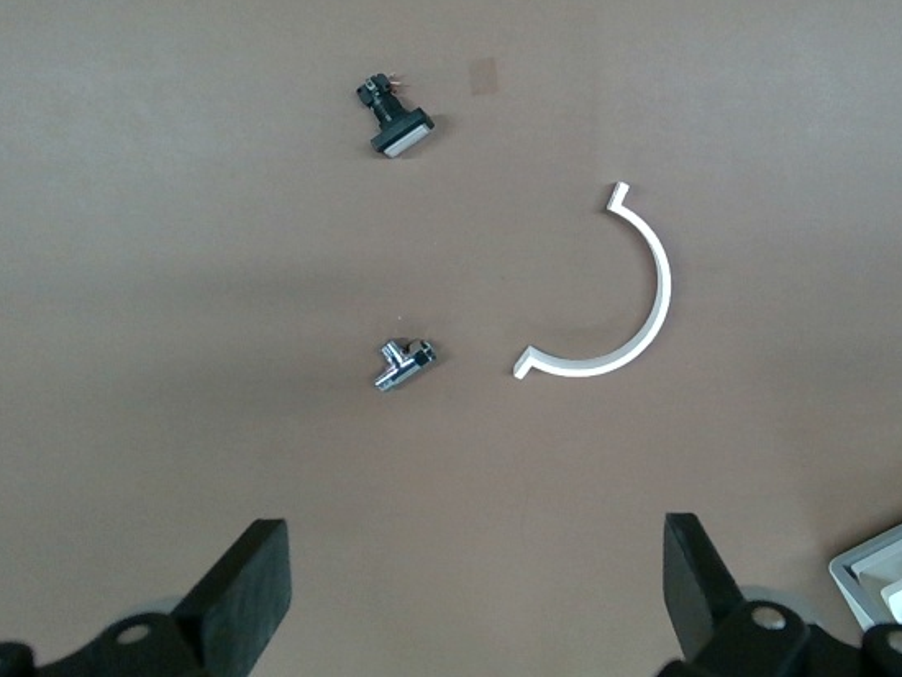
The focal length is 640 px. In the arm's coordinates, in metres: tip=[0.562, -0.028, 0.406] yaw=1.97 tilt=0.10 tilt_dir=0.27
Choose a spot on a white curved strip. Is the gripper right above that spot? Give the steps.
White curved strip: at (535, 358)
Where the gripper would land: (514, 271)
Offset right in the image ≈ 0.017 m
Offset up in the image ≈ -0.076 m
Image right, in the arm's axes = (cos(yaw), sin(yaw)) = (cos(1.97), sin(1.97)) = (-0.389, 0.921)
Image up, in the arm's axes = (-sin(yaw), cos(yaw)) = (-0.921, -0.389)
Move = offset right · image right + offset up · image up = 0.017 · (-0.389, 0.921) + (-0.076) · (-0.921, -0.389) = (0.063, 0.045) m
Target = tip + move = (0.562, -0.028) + (0.063, 0.045) = (0.625, 0.017) m
Distance to move = √(0.063² + 0.045²) = 0.077 m
Lined up (within 0.02 m)? 0.077 ≥ 0.02, so no
